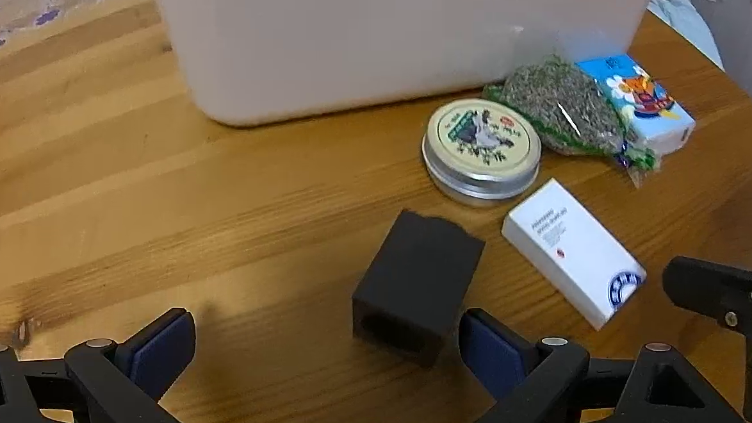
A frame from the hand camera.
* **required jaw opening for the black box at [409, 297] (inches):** 1.3
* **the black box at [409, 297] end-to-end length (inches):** 1.9
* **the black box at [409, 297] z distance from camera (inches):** 5.6
